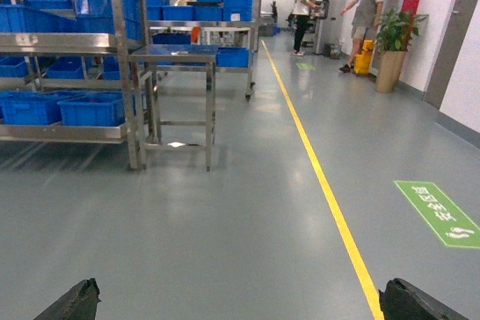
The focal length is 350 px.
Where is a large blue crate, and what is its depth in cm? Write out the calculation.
Position in the image: (102, 109)
Opposite edges: (61, 109), (123, 109)
Span in pixels = 123 - 61 = 62 px
Real span ≈ 39.5 cm
Depth = focal length × real span / span in pixels = 350 × 39.5 / 62 = 223.0 cm
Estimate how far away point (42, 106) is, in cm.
228.5
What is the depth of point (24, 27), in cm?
204.3
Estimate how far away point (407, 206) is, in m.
2.13
